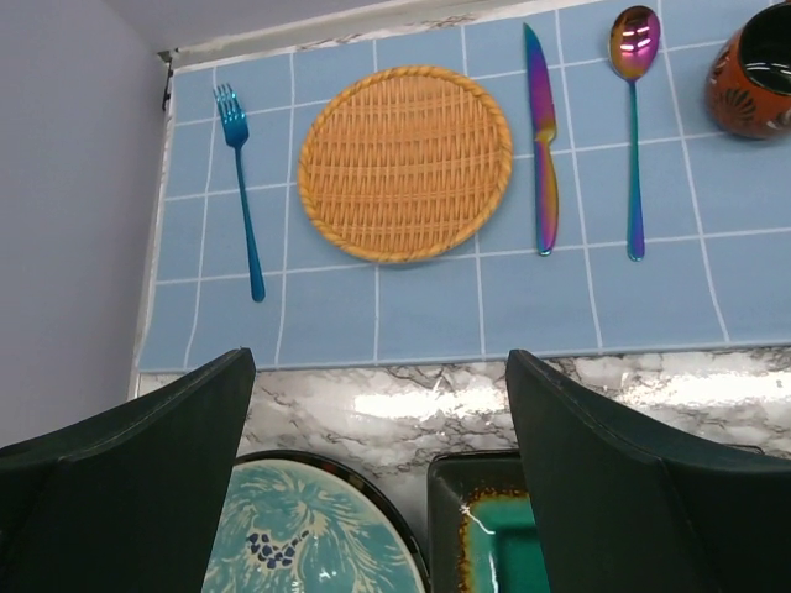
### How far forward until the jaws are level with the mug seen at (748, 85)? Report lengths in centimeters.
23.4 cm ahead.

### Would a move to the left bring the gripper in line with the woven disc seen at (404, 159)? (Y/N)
N

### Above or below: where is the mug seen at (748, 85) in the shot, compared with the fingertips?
In the shot, the mug seen at (748, 85) is above the fingertips.

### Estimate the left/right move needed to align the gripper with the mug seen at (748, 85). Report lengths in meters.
Best guess: 0.240 m to the right.

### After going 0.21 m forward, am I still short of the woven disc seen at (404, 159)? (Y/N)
Y

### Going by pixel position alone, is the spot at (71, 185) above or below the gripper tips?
In the photo, the spot at (71, 185) is above the gripper tips.

